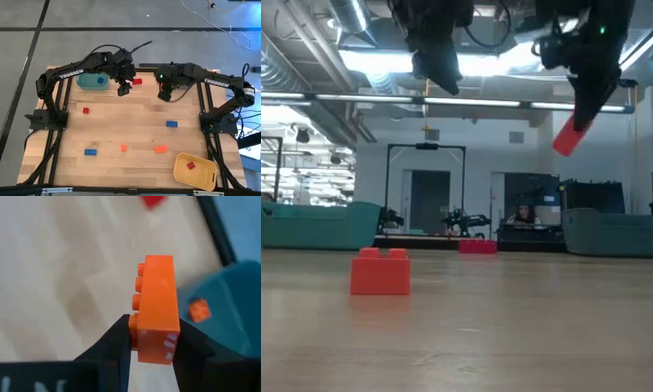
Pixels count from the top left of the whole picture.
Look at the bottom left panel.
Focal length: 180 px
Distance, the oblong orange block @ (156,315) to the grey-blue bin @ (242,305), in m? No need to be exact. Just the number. 0.32
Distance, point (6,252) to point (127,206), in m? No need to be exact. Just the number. 0.20
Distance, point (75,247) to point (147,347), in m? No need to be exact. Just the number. 0.24
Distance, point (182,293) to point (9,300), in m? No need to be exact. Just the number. 0.27
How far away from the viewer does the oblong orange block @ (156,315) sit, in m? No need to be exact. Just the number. 0.08
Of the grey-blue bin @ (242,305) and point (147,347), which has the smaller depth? point (147,347)
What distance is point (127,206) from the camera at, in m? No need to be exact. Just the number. 0.29
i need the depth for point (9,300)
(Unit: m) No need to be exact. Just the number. 0.26
